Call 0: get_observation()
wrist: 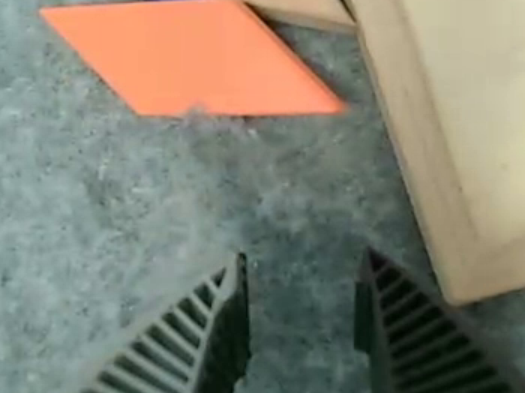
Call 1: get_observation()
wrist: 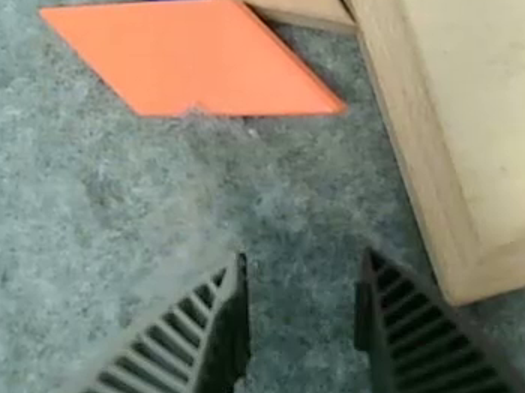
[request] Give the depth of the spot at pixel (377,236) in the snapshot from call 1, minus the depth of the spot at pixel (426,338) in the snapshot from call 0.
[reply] 1.6 inches.
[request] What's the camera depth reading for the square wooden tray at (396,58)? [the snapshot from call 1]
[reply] 5.6 inches.
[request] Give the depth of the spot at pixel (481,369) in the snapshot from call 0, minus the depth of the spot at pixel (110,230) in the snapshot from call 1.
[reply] -2.2 inches.
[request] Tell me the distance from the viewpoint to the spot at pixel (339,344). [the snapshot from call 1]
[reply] 5.5 inches.
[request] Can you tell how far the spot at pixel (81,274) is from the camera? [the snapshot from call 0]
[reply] 5.8 inches.
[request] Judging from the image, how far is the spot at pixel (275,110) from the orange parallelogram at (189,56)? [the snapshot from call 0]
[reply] 0.8 inches.
